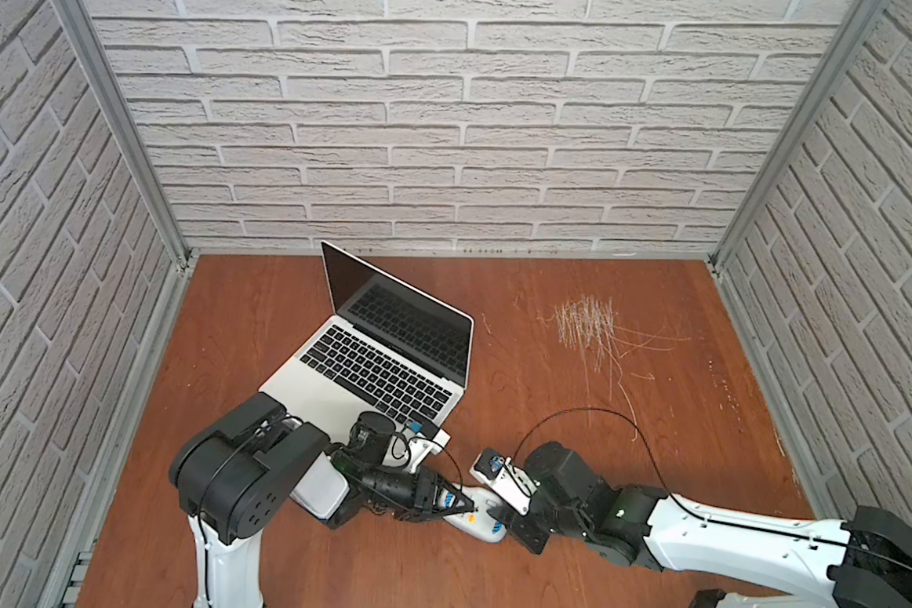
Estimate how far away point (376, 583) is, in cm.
81.9
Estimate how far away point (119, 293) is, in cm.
103.2
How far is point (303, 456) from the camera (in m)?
0.546
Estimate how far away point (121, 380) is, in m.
1.051
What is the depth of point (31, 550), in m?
0.811
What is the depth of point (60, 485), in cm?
87.7
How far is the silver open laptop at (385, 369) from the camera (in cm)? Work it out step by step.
Physical span ≈ 30.9 cm
Edge pixels: (313, 333), (457, 405)
Span in pixels = √((457 - 313)² + (405 - 333)²) = 161 px
Focal length ≈ 570 px
Depth = focal length × physical span / span in pixels = 570 × 30.9 / 161 = 109.4 cm
